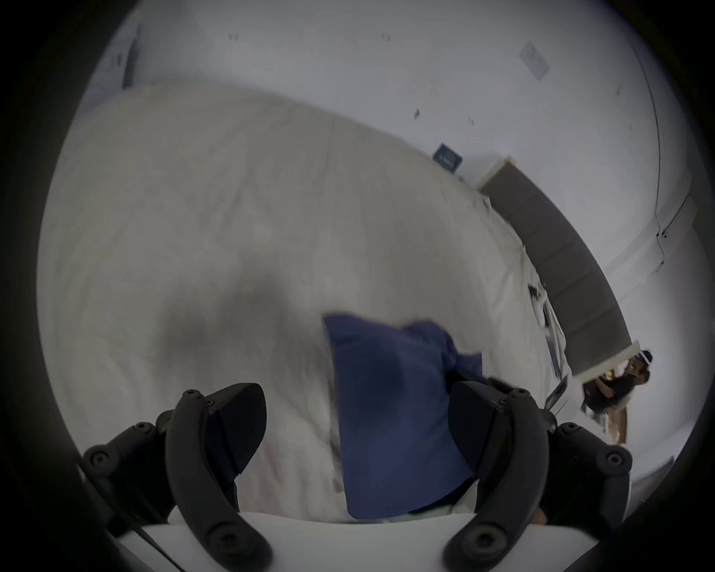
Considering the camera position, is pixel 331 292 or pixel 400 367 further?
pixel 331 292

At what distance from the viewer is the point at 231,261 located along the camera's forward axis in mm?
177

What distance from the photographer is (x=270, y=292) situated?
18.4 centimetres

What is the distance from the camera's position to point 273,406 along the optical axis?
0.138 meters

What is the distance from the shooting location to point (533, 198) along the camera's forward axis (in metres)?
0.731

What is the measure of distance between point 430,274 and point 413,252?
45 mm

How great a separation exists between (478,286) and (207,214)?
0.476 metres

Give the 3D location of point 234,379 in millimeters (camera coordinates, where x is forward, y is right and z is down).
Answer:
(132, -93, 70)

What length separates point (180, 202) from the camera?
0.565ft

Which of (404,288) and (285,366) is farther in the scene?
(404,288)

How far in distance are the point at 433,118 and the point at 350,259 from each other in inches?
41.63

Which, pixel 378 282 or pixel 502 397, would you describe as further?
pixel 378 282

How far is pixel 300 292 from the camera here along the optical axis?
200 millimetres

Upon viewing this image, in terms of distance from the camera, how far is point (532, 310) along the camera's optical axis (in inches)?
20.75

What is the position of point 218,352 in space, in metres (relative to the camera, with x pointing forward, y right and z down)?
(0.135, -0.108, 0.051)

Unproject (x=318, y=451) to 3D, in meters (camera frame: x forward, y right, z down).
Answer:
(0.135, -0.032, 0.134)

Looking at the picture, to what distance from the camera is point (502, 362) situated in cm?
31.6

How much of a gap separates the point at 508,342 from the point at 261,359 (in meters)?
0.445

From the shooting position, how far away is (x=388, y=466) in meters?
0.143

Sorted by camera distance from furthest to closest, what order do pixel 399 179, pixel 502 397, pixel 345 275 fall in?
pixel 399 179 → pixel 345 275 → pixel 502 397

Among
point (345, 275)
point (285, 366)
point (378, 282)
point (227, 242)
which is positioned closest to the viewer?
point (285, 366)

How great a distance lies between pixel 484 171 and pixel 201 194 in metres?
1.436

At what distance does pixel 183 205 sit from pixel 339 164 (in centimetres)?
30.4
